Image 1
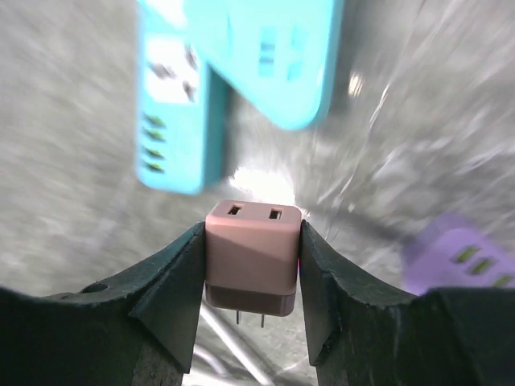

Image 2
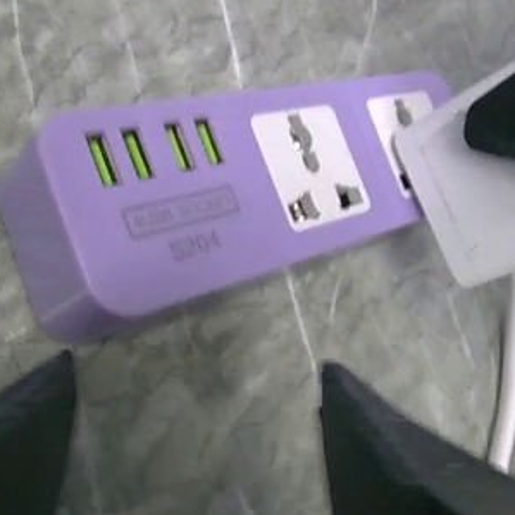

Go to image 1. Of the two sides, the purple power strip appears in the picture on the right.
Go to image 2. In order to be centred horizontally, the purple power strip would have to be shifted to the right.
